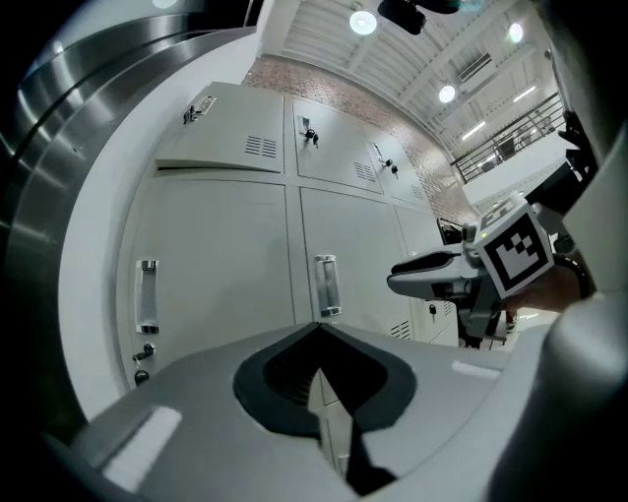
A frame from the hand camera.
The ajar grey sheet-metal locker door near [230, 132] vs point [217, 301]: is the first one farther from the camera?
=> Yep.
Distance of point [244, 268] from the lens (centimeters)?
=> Roughly 20.9 cm.
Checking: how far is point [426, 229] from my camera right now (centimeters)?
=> Roughly 44.6 cm.
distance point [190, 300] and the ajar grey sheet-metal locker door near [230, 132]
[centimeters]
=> Roughly 34.7 cm.
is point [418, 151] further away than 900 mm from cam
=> Yep.
